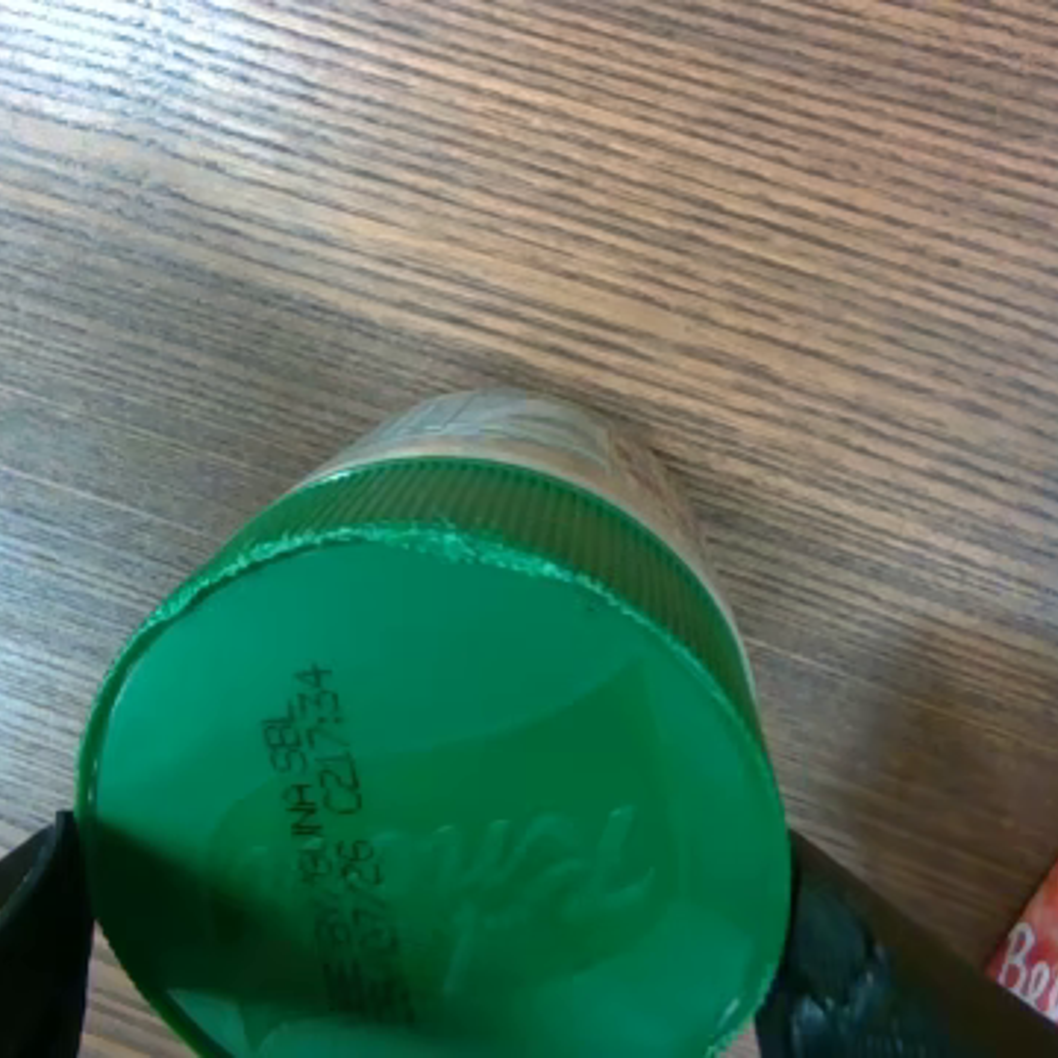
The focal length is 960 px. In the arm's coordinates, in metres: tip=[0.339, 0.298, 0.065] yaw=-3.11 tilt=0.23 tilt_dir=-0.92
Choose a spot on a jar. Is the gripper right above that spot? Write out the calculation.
Jar: at (433, 794)
Where the gripper would land: (420, 876)
Gap right in the image ≈ 0.002 m
Gap up in the image ≈ 0.015 m
Image right, in the arm's axes = (cos(yaw), sin(yaw)) = (cos(-3.11), sin(-3.11)) = (-1.000, -0.032)
Image up, in the arm's axes = (-sin(yaw), cos(yaw)) = (0.032, -1.000)
Move = gap right × image right + gap up × image up = 0.002 × (-1.000, -0.032) + 0.015 × (0.032, -1.000) = (-0.002, -0.015) m
Goal = tip + move = (0.339, 0.298) + (-0.002, -0.015) = (0.337, 0.283) m
Length of the move = √((-0.002)² + (-0.015)²) = 0.015 m
Lined up (within 0.02 m)? 0.015 < 0.02, so yes
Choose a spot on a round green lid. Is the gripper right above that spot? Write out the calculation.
Round green lid: at (371, 706)
Where the gripper would land: (420, 876)
Gap right in the image ≈ -0.002 m
Gap up in the image ≈ 0.023 m
Image right, in the arm's axes = (cos(yaw), sin(yaw)) = (cos(-3.11), sin(-3.11)) = (-1.000, -0.032)
Image up, in the arm's axes = (-sin(yaw), cos(yaw)) = (0.032, -1.000)
Move = gap right × image right + gap up × image up = -0.002 × (-1.000, -0.032) + 0.023 × (0.032, -1.000) = (0.003, -0.023) m
Goal = tip + move = (0.339, 0.298) + (0.003, -0.023) = (0.342, 0.275) m
Length of the move = √(0.003² + (-0.023)²) = 0.023 m
Lined up (within 0.02 m)? 0.023 ≥ 0.02, so no
